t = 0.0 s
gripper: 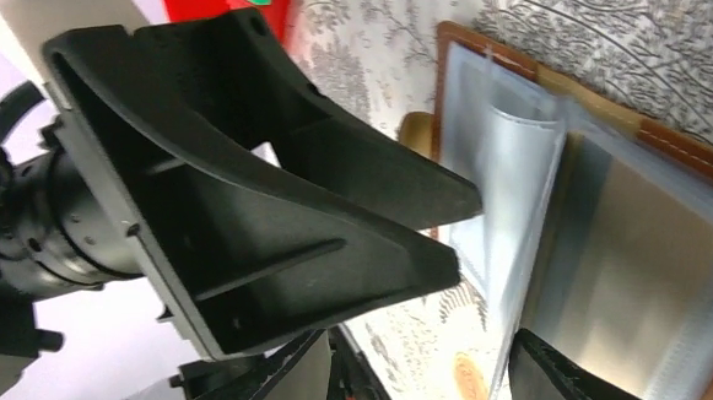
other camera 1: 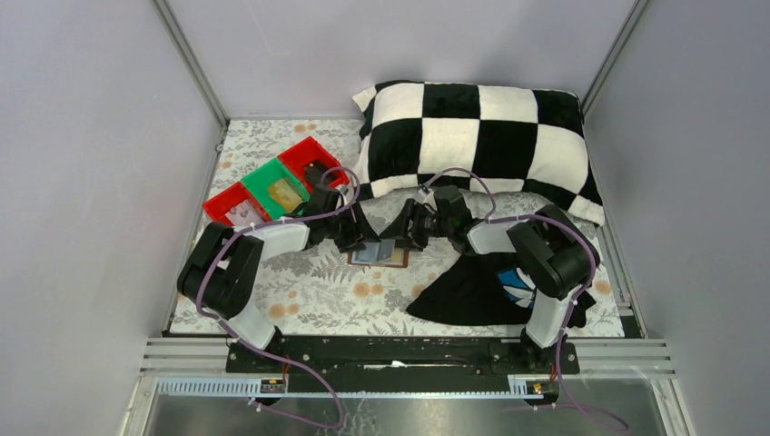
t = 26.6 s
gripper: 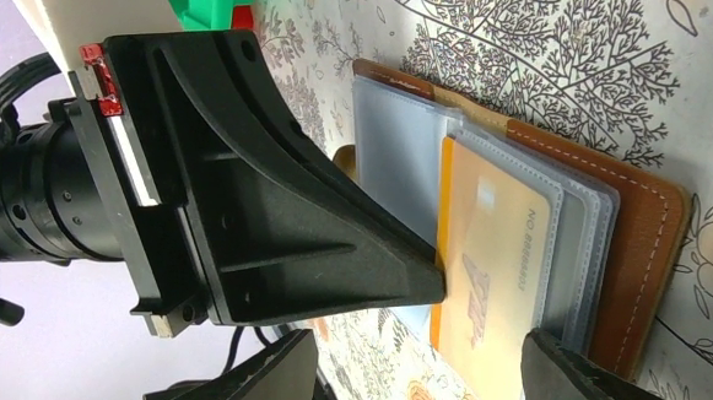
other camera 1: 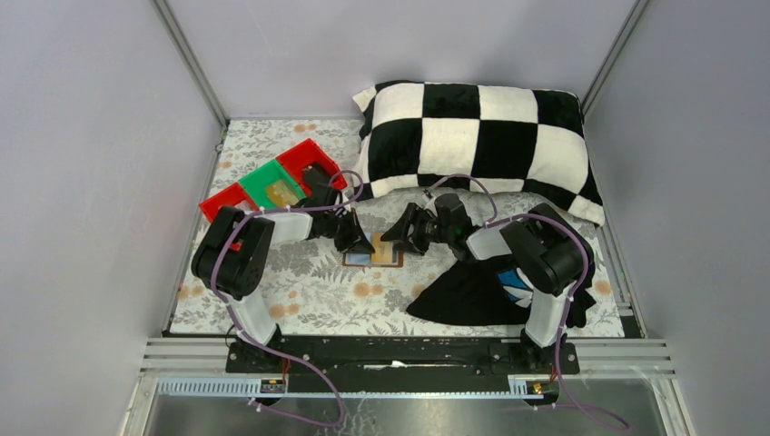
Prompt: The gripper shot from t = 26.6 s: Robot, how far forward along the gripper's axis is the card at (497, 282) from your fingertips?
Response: The axial distance from the jaws to the card at (497, 282) is 0.8 inches.

